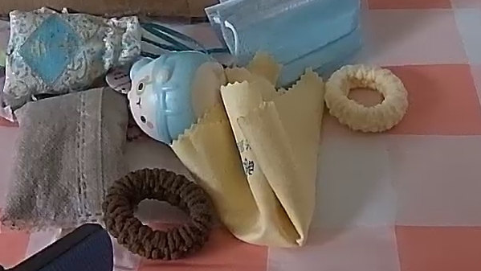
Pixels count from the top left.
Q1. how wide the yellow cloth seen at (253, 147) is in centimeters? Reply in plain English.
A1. The real width of the yellow cloth seen at (253, 147) is roughly 6.8 centimetres.

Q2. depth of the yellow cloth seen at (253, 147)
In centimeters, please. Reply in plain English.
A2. The range from the camera to the yellow cloth seen at (253, 147) is 25.3 centimetres.

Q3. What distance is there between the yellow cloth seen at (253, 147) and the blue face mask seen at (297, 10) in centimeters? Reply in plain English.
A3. As the crow flies, the yellow cloth seen at (253, 147) to the blue face mask seen at (297, 10) is 9.5 centimetres.

